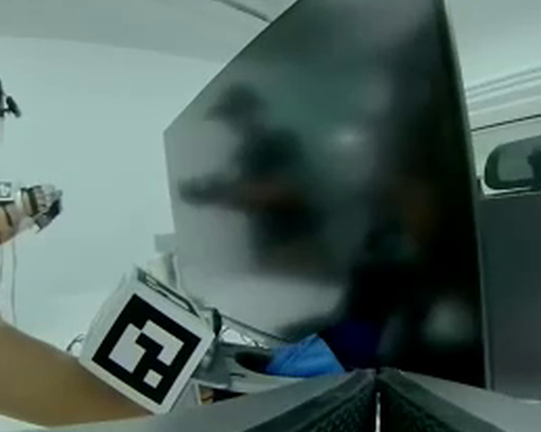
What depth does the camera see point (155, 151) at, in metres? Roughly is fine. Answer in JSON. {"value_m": 2.47}
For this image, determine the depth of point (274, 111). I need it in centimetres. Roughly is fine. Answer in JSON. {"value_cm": 31}
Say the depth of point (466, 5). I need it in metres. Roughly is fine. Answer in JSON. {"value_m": 2.46}
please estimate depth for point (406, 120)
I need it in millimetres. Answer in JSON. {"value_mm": 180}
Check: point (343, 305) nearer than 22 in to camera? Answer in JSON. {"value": true}
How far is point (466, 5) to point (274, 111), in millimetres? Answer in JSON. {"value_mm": 3579}
